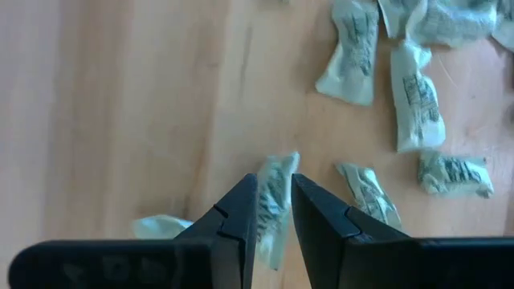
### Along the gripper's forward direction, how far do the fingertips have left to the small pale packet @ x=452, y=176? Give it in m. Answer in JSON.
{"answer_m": 0.029}

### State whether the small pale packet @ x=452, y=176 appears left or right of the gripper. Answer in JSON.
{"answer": "right"}

